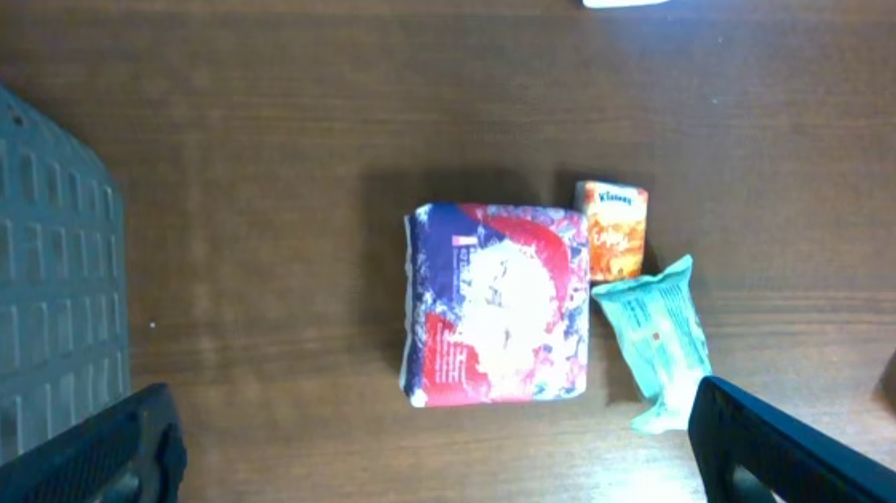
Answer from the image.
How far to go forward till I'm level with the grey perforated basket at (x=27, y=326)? 12.0 cm
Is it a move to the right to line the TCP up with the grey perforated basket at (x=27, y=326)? no
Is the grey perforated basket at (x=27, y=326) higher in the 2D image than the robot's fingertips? yes
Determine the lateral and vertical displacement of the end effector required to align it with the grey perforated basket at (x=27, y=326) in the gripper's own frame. 18.9 cm to the left / 7.3 cm down
